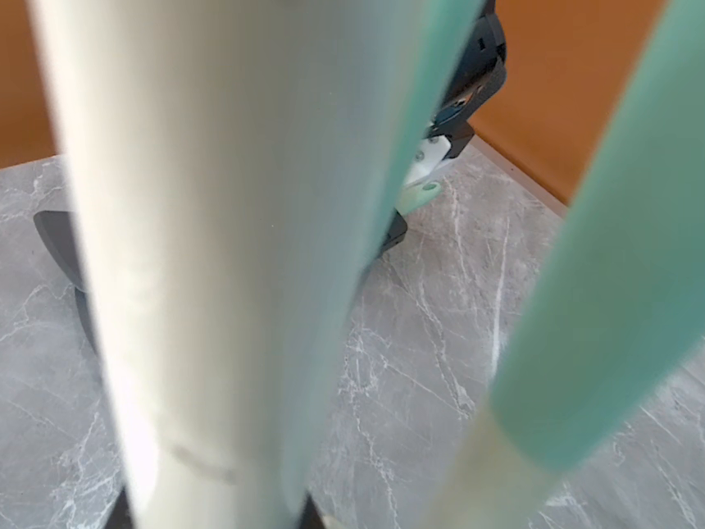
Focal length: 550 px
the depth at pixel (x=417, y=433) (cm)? 40.1 centimeters
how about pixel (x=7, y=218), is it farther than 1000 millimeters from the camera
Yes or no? No
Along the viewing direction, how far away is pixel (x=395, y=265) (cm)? 49.5 centimeters
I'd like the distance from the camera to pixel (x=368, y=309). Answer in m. 0.460 meters
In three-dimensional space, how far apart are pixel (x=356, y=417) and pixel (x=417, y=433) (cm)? 4.0 centimeters
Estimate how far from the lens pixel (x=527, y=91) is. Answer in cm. 61.7 centimeters
